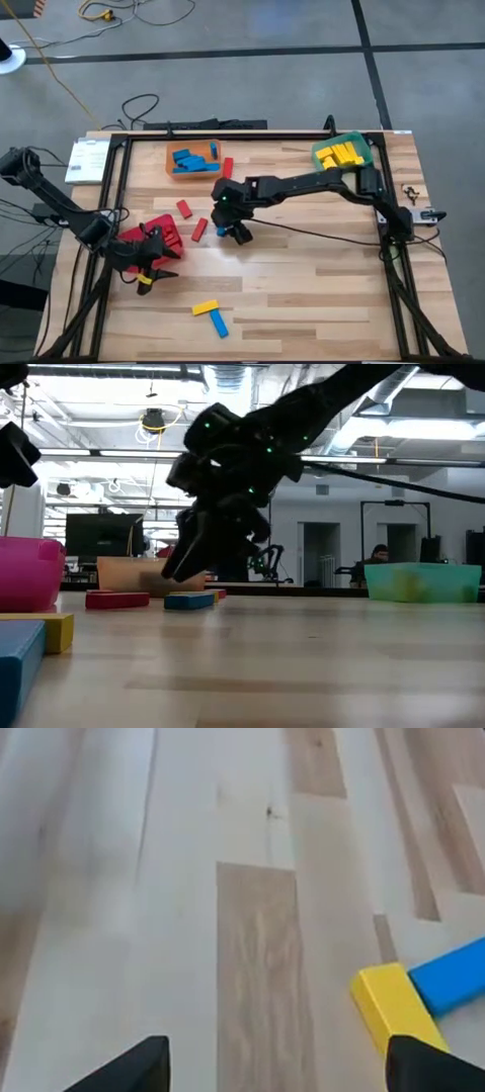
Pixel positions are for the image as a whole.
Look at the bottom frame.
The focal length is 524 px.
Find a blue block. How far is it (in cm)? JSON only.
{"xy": [468, 973], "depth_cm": 26.6}
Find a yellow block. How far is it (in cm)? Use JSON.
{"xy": [398, 1002], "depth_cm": 24.7}
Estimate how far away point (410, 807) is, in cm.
36.0
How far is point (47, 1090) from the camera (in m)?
0.210
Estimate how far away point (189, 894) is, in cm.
28.0
